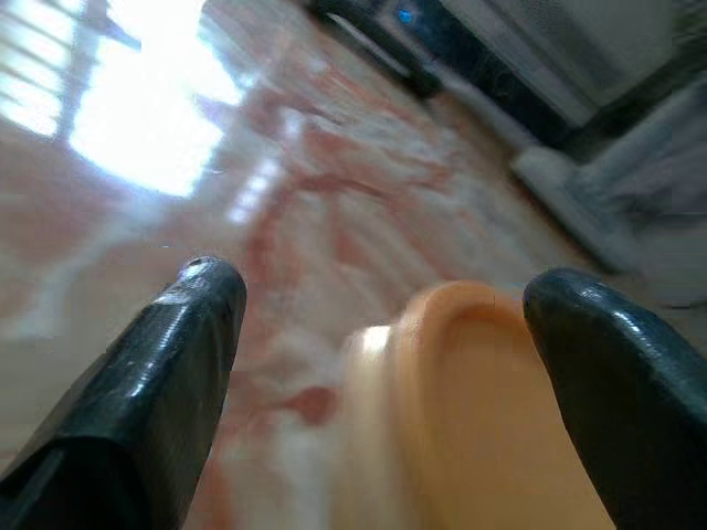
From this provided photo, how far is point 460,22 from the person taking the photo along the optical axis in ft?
2.914

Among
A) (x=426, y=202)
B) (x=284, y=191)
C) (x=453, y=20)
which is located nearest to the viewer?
(x=284, y=191)

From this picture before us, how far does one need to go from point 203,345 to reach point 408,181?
310 millimetres

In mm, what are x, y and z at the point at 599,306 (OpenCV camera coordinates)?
(43, 8, 78)

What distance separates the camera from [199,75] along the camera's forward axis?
0.259m

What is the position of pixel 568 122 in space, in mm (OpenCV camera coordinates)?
(477, -320, 1005)

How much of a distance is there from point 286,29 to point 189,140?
272 millimetres

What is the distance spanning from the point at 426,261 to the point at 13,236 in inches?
8.57

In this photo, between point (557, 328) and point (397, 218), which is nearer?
point (557, 328)

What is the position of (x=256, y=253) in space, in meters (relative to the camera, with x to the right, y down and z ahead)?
(-0.043, -0.004, 0.192)

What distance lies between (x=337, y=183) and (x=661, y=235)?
0.894 meters

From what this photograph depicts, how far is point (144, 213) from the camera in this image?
16.7cm

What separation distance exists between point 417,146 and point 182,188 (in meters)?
0.297

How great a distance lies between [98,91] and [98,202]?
0.070 metres

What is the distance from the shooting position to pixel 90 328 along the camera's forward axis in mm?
129

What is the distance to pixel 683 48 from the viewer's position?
2.648ft

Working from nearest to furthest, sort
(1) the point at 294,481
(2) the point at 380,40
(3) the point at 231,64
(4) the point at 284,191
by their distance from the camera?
(1) the point at 294,481, (4) the point at 284,191, (3) the point at 231,64, (2) the point at 380,40

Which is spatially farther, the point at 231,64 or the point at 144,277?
the point at 231,64

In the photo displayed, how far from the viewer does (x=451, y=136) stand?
1.852 feet

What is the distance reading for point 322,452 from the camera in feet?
0.488

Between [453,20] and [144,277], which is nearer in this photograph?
[144,277]

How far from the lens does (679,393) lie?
0.059 metres

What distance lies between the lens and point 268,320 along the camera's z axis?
0.568 ft
